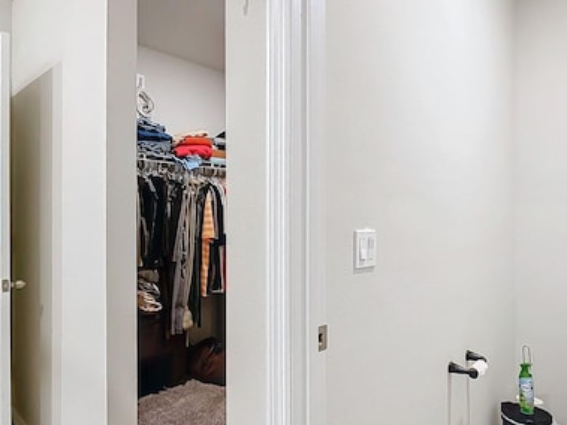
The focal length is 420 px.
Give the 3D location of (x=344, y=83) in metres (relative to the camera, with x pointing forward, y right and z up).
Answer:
(1.16, 0.16, 0.34)

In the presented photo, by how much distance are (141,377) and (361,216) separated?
215 cm

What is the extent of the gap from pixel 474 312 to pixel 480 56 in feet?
3.87

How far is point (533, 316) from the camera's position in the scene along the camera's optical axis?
8.10 feet

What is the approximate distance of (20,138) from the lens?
219 centimetres

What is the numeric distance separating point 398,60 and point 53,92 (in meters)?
1.49

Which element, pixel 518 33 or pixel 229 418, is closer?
pixel 229 418

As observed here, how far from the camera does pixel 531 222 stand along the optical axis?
8.15ft

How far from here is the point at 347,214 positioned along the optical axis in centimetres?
115

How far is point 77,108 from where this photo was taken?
1.65 meters

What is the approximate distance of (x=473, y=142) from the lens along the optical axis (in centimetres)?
196

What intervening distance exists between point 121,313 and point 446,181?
134 centimetres

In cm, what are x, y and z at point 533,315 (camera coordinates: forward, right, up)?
(247, 138, -58)

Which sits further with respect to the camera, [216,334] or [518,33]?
[216,334]

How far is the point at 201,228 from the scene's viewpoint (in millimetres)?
2830

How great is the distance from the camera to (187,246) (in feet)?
8.89

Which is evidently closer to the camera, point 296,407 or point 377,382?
point 296,407

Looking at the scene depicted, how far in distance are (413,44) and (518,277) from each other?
5.42ft

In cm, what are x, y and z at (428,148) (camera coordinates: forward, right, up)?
(158, 52, 23)

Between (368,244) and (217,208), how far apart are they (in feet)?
6.04

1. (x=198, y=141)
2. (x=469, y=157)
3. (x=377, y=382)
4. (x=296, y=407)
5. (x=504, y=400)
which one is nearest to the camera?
(x=296, y=407)

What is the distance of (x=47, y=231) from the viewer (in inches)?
74.2

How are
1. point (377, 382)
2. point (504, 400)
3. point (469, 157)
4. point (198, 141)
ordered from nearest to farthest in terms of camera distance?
point (377, 382) < point (469, 157) < point (504, 400) < point (198, 141)
